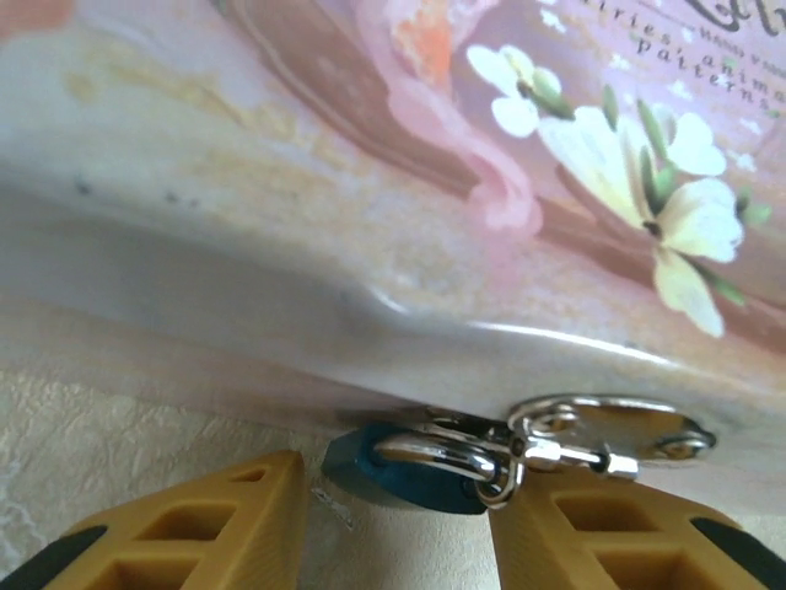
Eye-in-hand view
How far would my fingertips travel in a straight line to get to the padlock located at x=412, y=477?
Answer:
Looks like 1.4 centimetres.
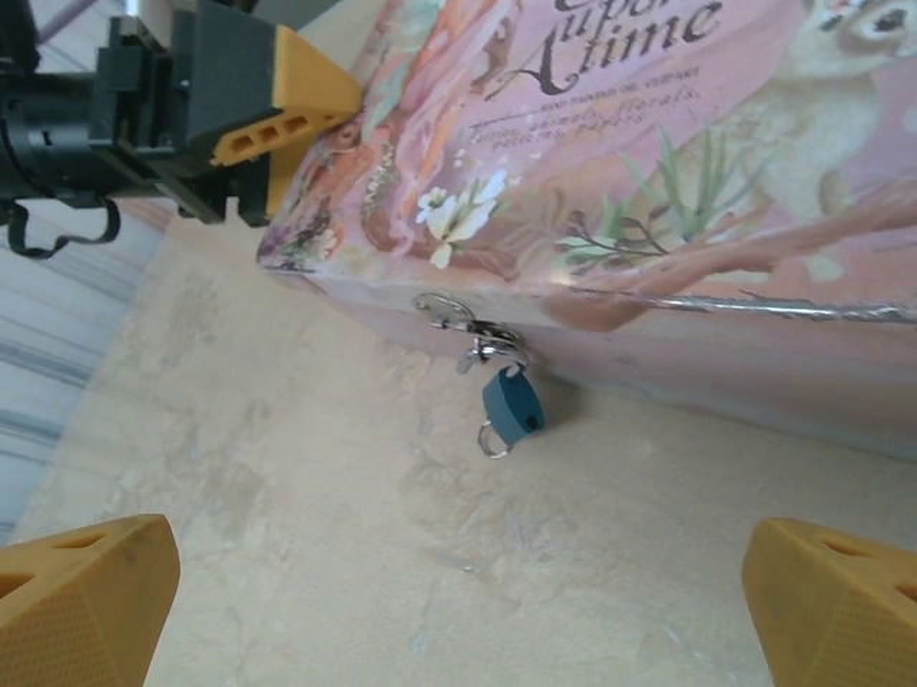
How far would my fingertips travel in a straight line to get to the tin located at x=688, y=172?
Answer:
Looks like 8.5 centimetres.
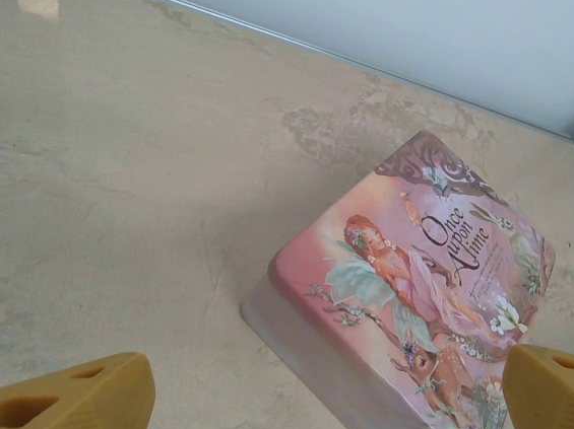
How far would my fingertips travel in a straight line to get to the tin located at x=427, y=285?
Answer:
Looks like 20.5 centimetres.
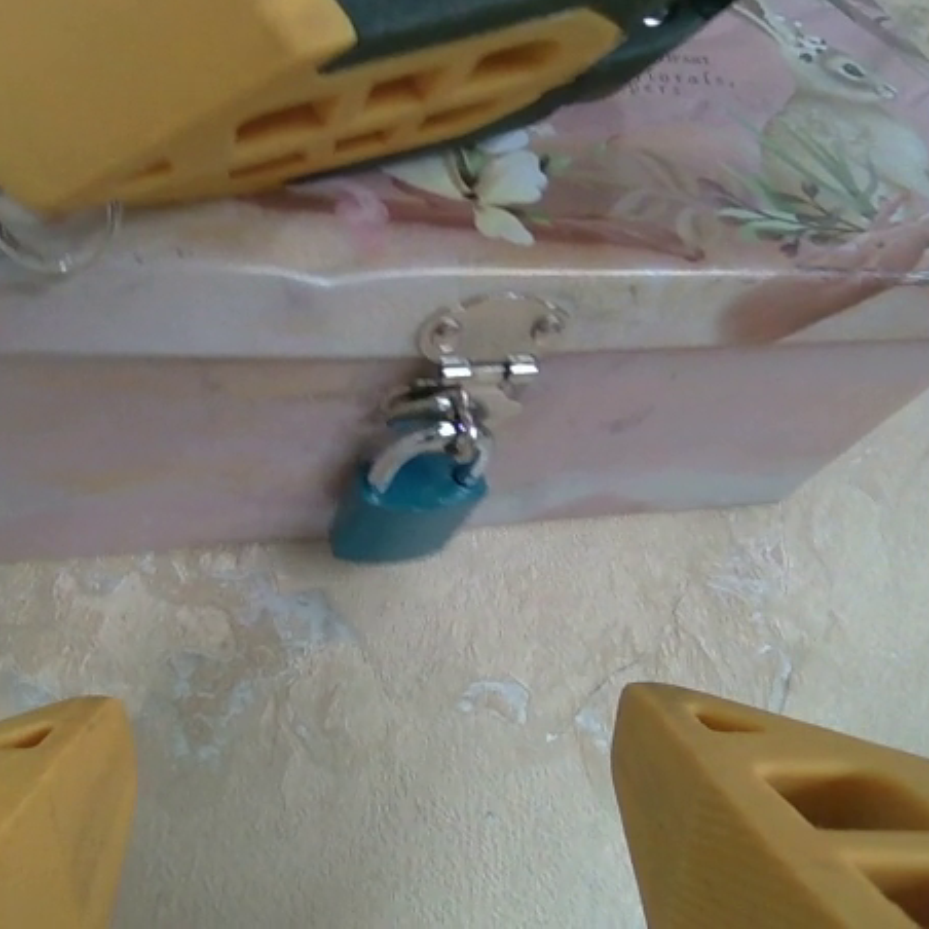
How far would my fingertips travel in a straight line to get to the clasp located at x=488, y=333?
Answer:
Looks like 5.7 centimetres.
